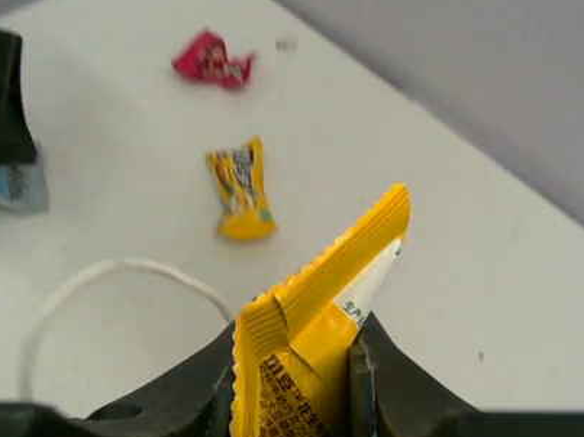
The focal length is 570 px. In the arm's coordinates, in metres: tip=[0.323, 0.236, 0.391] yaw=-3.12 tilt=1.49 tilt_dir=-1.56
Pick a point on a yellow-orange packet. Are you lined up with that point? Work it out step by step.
Yellow-orange packet: at (306, 369)
Where the gripper would land, going straight down: (309, 310)
Error right in the image ≈ -0.003 m
Error up in the image ≈ -0.028 m
Image right, in the arm's axes = (cos(yaw), sin(yaw)) = (cos(-3.12), sin(-3.12)) = (-1.000, -0.022)
Image up, in the arm's axes = (-sin(yaw), cos(yaw)) = (0.022, -1.000)
Move = error right × image right + error up × image up = -0.003 × (-1.000, -0.022) + (-0.028) × (0.022, -1.000) = (0.002, 0.028) m
Goal = tip + move = (0.323, 0.236) + (0.002, 0.028) = (0.325, 0.264) m
Distance to move = √(0.002² + 0.028²) = 0.028 m
Lined up (within 0.02 m)? 0.028 ≥ 0.02, so no
